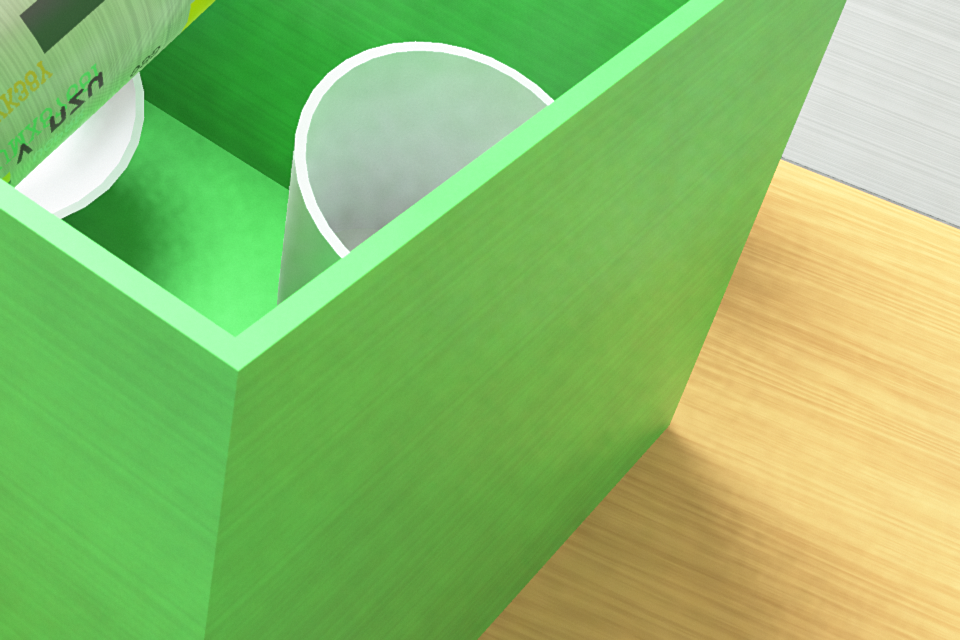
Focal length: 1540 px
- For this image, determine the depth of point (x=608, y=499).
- 0.517 m
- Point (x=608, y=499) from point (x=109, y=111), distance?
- 0.219 m
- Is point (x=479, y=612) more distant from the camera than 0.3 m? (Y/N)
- Y
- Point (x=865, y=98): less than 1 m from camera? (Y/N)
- N
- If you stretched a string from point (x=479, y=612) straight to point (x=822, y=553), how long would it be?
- 0.135 m
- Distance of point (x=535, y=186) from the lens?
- 0.291 m
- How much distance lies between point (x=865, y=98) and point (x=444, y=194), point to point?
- 1.970 m
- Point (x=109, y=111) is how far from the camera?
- 0.538 m
